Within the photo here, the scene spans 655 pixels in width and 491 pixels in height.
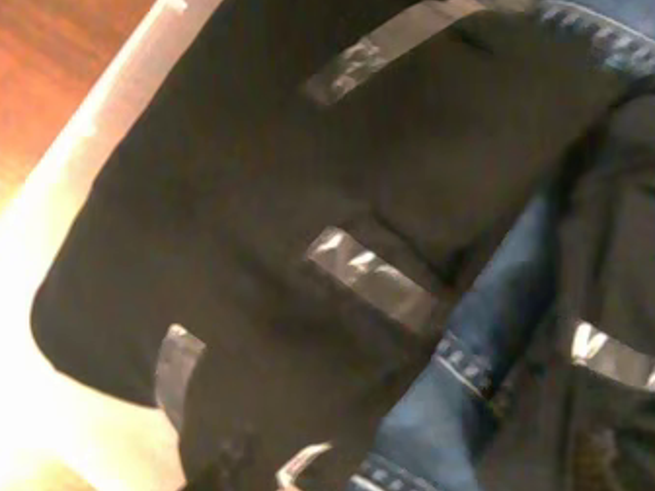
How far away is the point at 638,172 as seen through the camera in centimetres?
18.6

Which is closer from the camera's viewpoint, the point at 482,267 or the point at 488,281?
the point at 482,267

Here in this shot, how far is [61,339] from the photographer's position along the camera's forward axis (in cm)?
22.3

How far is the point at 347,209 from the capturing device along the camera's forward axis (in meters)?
0.193

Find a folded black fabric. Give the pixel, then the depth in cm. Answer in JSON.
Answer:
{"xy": [283, 219], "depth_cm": 19.8}

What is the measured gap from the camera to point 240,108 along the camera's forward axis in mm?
209

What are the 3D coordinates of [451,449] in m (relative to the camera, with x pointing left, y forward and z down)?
(-0.044, 0.224, 0.073)

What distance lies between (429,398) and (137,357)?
3.97 inches

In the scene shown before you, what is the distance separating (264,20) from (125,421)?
0.239m

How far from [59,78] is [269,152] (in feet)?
0.760

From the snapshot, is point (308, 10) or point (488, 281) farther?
point (488, 281)

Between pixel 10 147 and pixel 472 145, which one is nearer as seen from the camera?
pixel 472 145

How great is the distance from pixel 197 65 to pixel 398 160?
79 mm

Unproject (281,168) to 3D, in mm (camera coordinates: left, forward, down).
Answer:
(14, 200, -24)

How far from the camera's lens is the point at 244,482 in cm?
8.2

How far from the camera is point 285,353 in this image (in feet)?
0.644

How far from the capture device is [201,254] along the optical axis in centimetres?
20.5

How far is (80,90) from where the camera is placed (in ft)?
1.230
